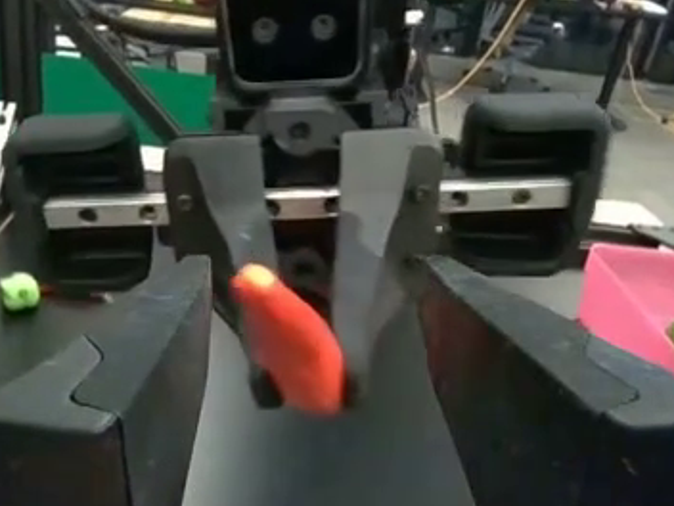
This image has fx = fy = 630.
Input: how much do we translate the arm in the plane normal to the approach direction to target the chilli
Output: 0.3 in to the left, 0.7 in down.
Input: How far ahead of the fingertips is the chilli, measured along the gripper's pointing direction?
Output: 0.4 in.
